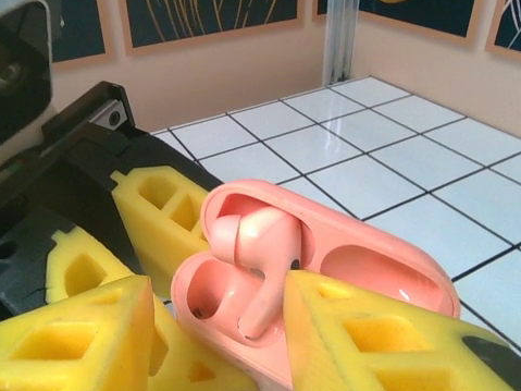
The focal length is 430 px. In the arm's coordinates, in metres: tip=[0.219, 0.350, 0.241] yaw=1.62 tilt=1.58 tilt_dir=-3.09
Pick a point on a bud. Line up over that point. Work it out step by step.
Bud: pixel (260, 247)
Going straight down, the gripper lands at: (219, 344)
Gap right in the picture ≈ 0.011 m
Gap up in the picture ≈ 0.010 m
Picture right, in the arm's axes = (cos(yaw), sin(yaw)) = (cos(1.62), sin(1.62)) = (-0.049, 0.999)
Picture up, in the arm's axes = (-sin(yaw), cos(yaw)) = (-0.999, -0.049)
Move = gap right * picture right + gap up * picture up = 0.011 * (-0.049, 0.999) + 0.010 * (-0.999, -0.049) = (-0.011, 0.010) m
New position = tip + move = (0.219, 0.350) + (-0.011, 0.010) = (0.208, 0.360) m
Distance to move = sqrt((-0.011)^2 + 0.010^2) = 0.015 m
Already lined up (within 0.02 m)? 0.015 < 0.02, so yes
